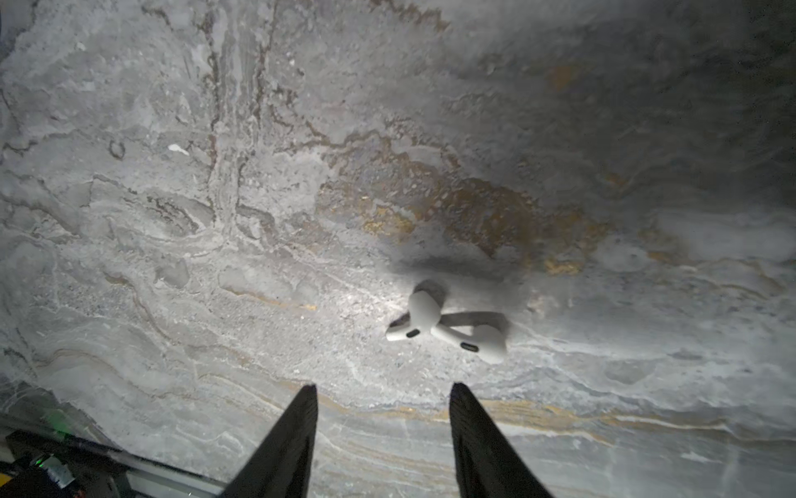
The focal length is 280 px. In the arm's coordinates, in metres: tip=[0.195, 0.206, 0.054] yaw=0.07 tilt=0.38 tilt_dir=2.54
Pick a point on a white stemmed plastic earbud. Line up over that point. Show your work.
White stemmed plastic earbud: at (424, 308)
Spot straight below the gripper: (413, 335)
Offset right in the picture ≈ 0.004 m
Offset up in the picture ≈ 0.014 m
Picture right, in the arm's axes = (cos(yaw), sin(yaw)) = (cos(0.07), sin(0.07)) = (0.998, 0.070)
Picture up, in the arm's axes = (-sin(yaw), cos(yaw)) = (-0.070, 0.998)
Move = offset right × picture right + offset up × picture up = 0.004 × (0.998, 0.070) + 0.014 × (-0.070, 0.998) = (0.003, 0.014) m
Target = tip + move = (0.195, 0.206) + (0.003, 0.014) = (0.198, 0.220) m
Length of the move = √(0.003² + 0.014²) = 0.014 m
Lined up already (within 0.02 m)? 0.014 < 0.02, so yes
